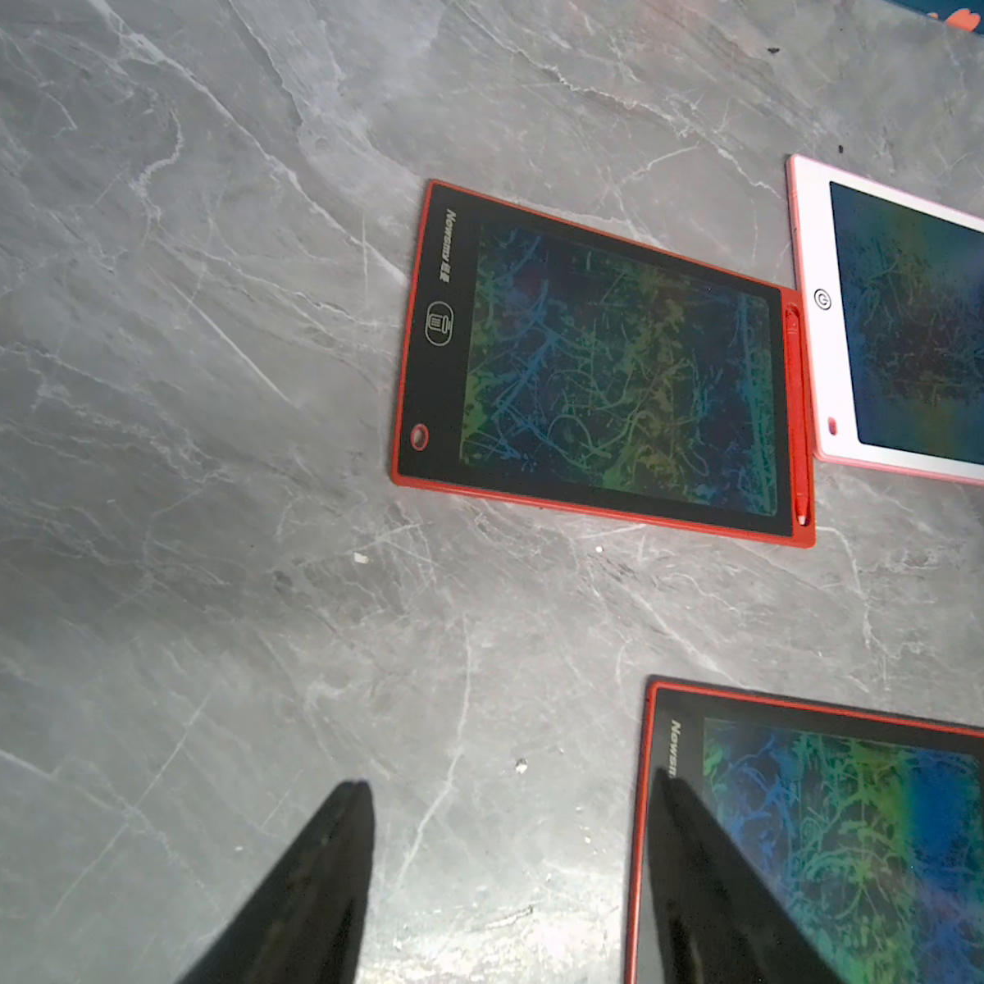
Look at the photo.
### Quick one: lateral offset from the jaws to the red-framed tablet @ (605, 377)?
My estimate is 1.5 in to the right.

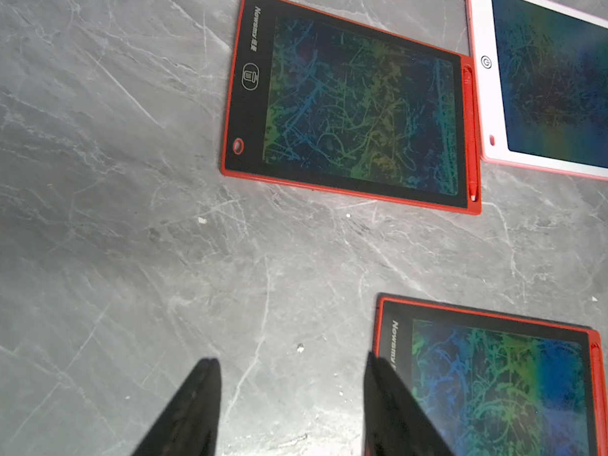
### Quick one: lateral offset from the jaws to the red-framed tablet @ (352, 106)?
My estimate is 1.6 in to the right.

